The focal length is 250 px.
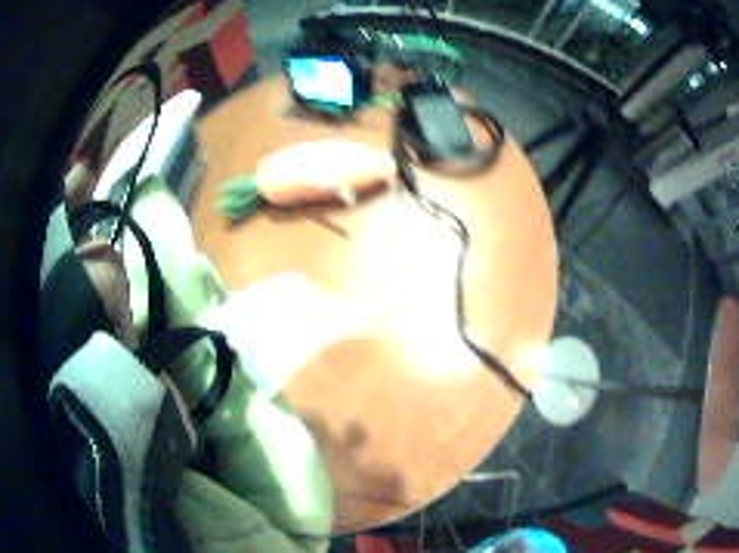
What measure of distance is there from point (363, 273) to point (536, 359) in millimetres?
221

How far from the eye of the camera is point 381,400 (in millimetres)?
241

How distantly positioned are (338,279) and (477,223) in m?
0.178

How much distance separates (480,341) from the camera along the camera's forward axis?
0.808 feet

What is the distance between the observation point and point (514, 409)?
21.8 cm

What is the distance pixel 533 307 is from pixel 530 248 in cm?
7.6

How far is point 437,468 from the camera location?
21.2 cm

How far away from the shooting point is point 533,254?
0.875ft

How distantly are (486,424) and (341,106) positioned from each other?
0.478 metres

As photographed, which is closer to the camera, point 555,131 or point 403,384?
point 403,384

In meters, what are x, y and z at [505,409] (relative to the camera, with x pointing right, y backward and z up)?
(0.140, -0.220, -0.146)

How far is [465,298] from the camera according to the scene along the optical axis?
262 millimetres

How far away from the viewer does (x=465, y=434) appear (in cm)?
21.9

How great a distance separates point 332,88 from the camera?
31.6 cm

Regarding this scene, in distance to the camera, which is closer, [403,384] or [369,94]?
[403,384]

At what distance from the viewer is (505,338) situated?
9.58 inches

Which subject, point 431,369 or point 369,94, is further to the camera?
point 369,94

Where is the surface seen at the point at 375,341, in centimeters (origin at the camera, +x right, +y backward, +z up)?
(0.5, -25.9, -6.7)

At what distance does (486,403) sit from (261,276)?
0.293 m

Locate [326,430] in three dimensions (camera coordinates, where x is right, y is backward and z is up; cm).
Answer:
(-5.6, -23.8, -16.0)

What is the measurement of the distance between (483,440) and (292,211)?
0.354m
